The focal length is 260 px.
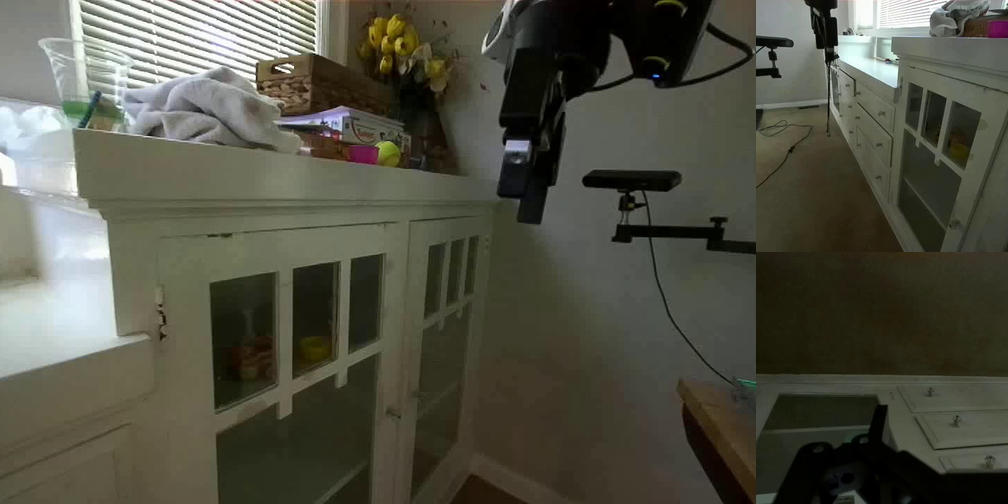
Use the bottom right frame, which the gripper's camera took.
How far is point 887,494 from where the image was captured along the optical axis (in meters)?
0.098

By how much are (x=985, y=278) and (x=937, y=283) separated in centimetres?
21.6

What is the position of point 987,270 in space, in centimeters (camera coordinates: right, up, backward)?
(44.0, 45.0, -103.3)

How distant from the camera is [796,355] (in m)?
1.054

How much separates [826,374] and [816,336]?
0.162 metres

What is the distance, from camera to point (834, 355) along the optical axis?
1078 millimetres

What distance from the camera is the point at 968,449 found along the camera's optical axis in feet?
2.170

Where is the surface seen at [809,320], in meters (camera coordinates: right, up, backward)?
(-0.272, 0.217, -1.007)

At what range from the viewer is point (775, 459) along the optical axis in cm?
62.8

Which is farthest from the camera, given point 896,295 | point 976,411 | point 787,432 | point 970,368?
point 970,368

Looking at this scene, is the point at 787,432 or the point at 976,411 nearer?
the point at 787,432

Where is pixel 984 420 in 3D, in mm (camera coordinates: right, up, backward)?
(331, -140, -804)

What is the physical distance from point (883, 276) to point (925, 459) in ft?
2.291

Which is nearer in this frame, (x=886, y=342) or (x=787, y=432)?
(x=787, y=432)

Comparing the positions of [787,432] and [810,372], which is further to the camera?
[810,372]

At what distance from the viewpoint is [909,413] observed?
841 millimetres

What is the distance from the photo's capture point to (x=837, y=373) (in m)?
1.111

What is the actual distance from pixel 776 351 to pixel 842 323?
0.274 m

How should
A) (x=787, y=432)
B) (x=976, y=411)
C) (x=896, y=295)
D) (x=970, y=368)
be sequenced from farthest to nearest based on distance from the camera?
(x=970, y=368) → (x=896, y=295) → (x=976, y=411) → (x=787, y=432)

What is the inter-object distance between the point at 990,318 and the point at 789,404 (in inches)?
35.51

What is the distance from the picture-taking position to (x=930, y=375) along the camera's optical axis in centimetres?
118.7

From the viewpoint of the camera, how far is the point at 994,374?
1.246 meters

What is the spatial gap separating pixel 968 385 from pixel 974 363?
165 mm
